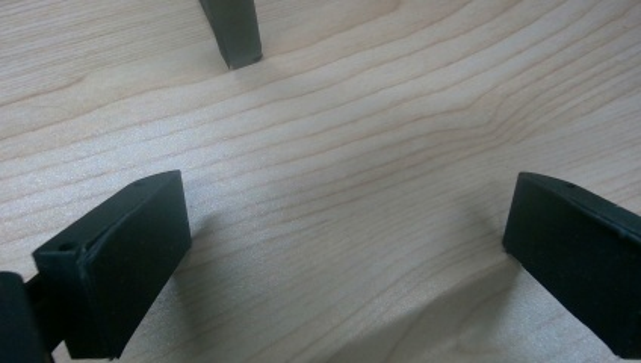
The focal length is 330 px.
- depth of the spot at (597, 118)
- ~13.1 centimeters
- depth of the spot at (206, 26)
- ~15.0 centimeters
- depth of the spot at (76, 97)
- ~13.3 centimeters
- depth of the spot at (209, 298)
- ~10.2 centimeters
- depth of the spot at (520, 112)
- ~13.1 centimeters
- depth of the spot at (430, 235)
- ~11.0 centimeters
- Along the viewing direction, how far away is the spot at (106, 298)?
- ~6.2 centimeters
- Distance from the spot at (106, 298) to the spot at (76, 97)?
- ~10.9 centimeters
